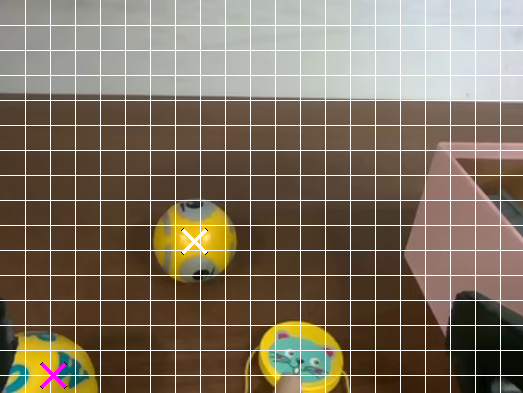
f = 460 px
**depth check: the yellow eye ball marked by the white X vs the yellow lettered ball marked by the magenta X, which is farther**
The yellow eye ball

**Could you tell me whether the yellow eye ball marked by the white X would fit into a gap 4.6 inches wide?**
Yes

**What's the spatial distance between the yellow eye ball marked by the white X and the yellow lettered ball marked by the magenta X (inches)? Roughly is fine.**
~5 inches

